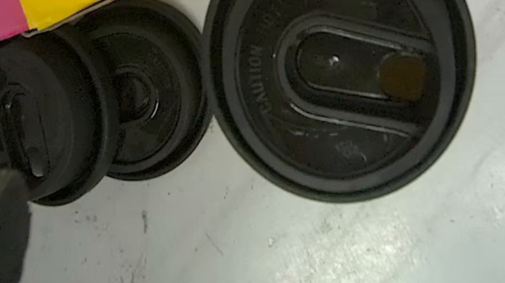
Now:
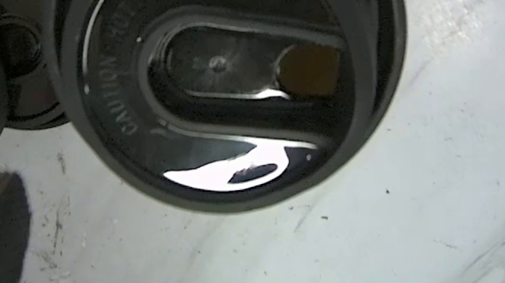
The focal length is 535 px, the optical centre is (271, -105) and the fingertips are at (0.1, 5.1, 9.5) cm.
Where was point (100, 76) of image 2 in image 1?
[249, 62]
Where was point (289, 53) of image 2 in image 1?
[387, 59]
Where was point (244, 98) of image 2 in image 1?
[352, 93]
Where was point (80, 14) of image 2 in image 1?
[239, 14]
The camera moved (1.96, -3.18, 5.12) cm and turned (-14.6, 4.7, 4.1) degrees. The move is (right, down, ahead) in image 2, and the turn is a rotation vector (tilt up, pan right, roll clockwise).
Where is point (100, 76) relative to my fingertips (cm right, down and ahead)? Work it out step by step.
Same point in image 1: (249, 62)
Lens distortion: small
With the camera's turn undone = (249, 62) rotated by (14.6, -4.7, -4.1) degrees = (213, -76)
Disparity in y = -76 - 76 = -152 px
Pixels from centre = -76 - (-105) = 29 px
Depth = (focal length * move down - pixels from centre * move ahead) / disparity = (535 * (-3.18) - 29 * 5.12) / (-152) = (-1701.3 - 148.48) / (-152) = -1849.78 / (-152) = 12.2 cm
Right of the camera ≈ -3.9 cm
Down from the camera ≈ 3.9 cm
From the fingertips = (right, down, depth) - fingertips = (-3.9, 3.9, 12.2) - (0.1, 5.1, 9.5) = (-4.0, -1.2, 2.7) cm
Between the fingers? no
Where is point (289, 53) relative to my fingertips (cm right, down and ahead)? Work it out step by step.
Same point in image 1: (387, 59)
Lens distortion: small
With the camera's turn undone = (387, 59) rotated by (14.6, -4.7, -4.1) degrees = (344, -90)
Disparity in y = -90 - 53 = -143 px
Pixels from centre = -90 - (-105) = 15 px
Depth = (focal length * move down - pixels from centre * move ahead) / disparity = (535 * (-3.18) - 15 * 5.12) / (-143) = (-1701.3 - 76.8) / (-143) = -1778.1 / (-143) = 12.4 cm
Right of the camera ≈ 0.4 cm
Down from the camera ≈ 3.4 cm
From the fingertips = (right, down, depth) - fingertips = (0.4, 3.4, 12.4) - (0.1, 5.1, 9.5) = (0.3, -1.7, 2.9) cm
Between the fingers? no
